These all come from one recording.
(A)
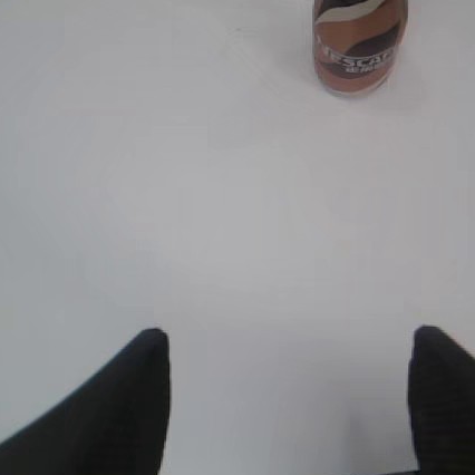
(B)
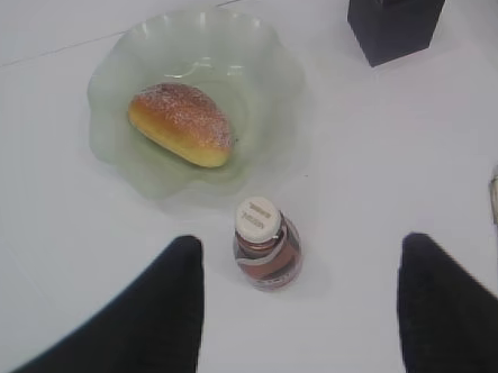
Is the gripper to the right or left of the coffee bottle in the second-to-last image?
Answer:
left
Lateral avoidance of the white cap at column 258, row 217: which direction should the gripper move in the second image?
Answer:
right
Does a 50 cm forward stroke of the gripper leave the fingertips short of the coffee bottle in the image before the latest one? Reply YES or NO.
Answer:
NO
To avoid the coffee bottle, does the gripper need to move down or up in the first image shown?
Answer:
down
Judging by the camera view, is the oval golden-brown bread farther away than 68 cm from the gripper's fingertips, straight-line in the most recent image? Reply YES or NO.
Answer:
NO
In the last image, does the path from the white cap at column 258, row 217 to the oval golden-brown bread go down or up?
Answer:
up
